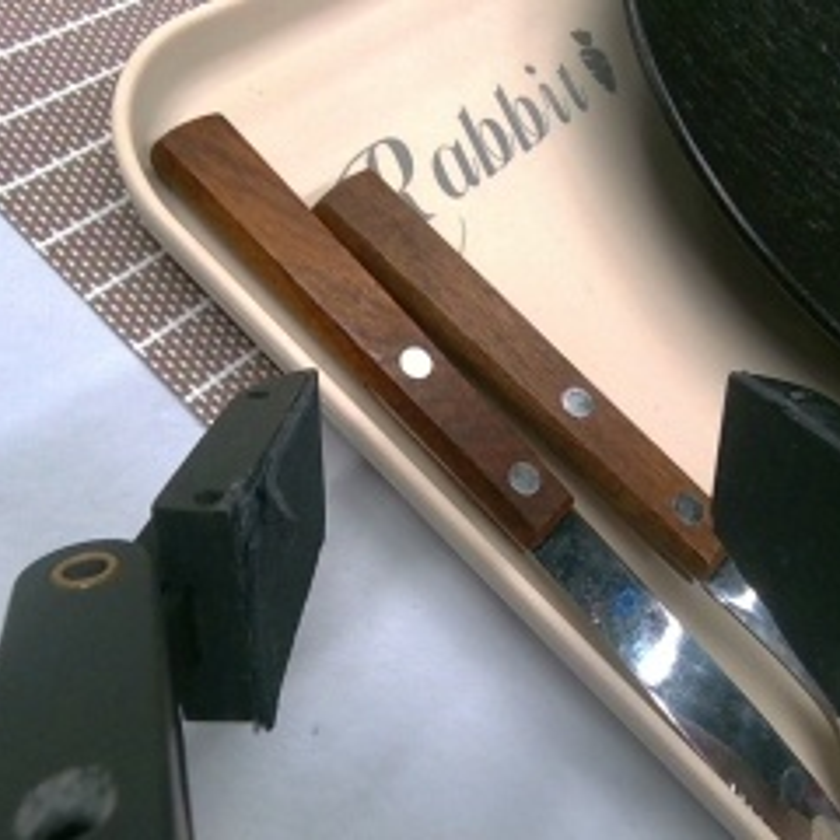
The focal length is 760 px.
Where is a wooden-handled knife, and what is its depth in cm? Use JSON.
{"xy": [348, 323], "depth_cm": 13.3}
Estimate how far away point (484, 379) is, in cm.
14.0
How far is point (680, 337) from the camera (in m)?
0.17
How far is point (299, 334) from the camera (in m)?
0.14
